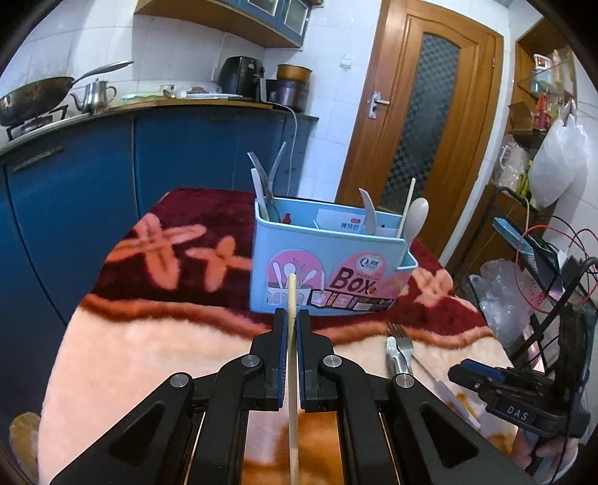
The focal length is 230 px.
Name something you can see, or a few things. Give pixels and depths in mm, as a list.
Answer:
- blue utensil box (329, 261): 209 mm
- blanket-covered desk (112, 354): 150 mm

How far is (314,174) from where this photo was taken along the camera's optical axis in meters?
1.589

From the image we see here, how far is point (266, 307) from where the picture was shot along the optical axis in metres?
0.241

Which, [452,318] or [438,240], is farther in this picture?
[438,240]

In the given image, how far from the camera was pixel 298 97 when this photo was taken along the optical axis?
1183 millimetres

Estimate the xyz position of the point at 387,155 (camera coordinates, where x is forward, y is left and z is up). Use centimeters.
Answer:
(124.1, -57.7, 61.5)

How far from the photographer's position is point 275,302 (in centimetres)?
23.6

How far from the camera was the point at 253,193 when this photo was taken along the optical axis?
0.495 m

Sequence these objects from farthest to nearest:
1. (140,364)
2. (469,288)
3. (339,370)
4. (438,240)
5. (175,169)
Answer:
(438,240), (175,169), (469,288), (140,364), (339,370)

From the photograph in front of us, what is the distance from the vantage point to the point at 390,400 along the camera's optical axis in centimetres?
6.1

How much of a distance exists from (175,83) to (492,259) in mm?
1632

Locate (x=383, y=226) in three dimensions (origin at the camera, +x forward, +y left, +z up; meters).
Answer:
(0.273, -0.112, 0.036)

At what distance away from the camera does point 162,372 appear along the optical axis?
15.6 cm

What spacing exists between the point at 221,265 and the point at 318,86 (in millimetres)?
1532

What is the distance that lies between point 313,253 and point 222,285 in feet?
0.401

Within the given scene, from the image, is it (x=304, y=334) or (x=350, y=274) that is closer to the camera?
(x=304, y=334)

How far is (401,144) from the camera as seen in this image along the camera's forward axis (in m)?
1.181

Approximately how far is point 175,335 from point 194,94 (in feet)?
3.237
